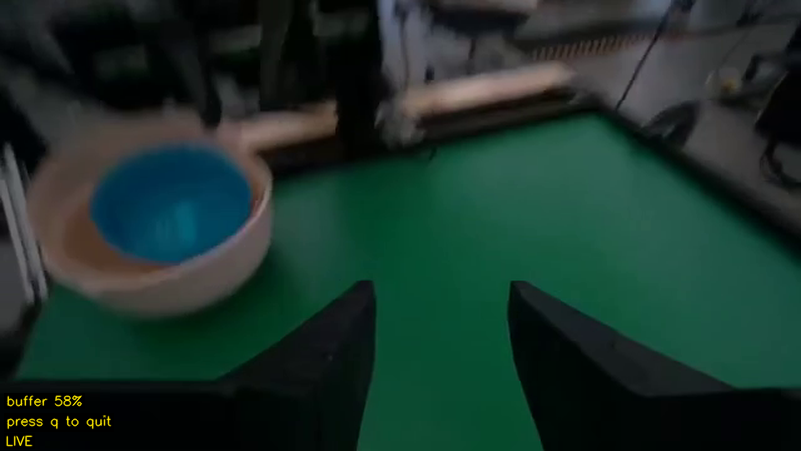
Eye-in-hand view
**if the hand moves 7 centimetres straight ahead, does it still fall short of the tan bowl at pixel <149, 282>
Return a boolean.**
True

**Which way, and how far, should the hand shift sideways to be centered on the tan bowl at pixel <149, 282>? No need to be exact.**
Left by 20 centimetres

